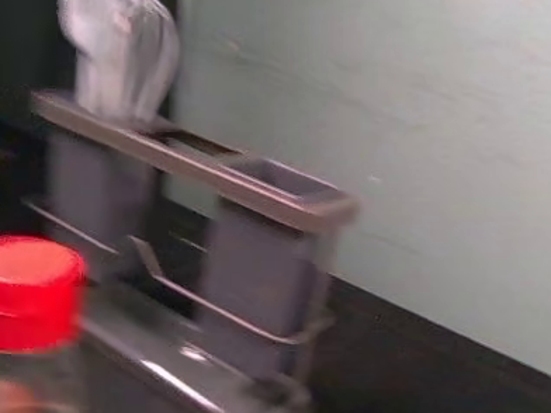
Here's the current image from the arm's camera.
<question>The point at x=533, y=235 — depth? Use centimetres.</question>
<answer>74.3cm</answer>
<question>The point at x=489, y=374 — depth? Use centimetres.</question>
<answer>46.7cm</answer>
<question>The point at x=506, y=318 — depth? Use centimetres.</question>
<answer>78.1cm</answer>
<question>The point at x=166, y=318 — depth? Use centimetres.</question>
<answer>43.9cm</answer>
<question>The point at x=412, y=160 — depth? Use centimetres.</question>
<answer>82.7cm</answer>
<question>The point at x=227, y=394 — depth? Use centimetres.</question>
<answer>36.3cm</answer>
<question>Can you tell how far the point at x=287, y=306 is from the camera? Use centimetres.</question>
<answer>32.0cm</answer>
<question>What is the true 3D distance from the point at x=533, y=235 to the point at x=412, y=160? Use centimetres.</question>
<answer>20.5cm</answer>
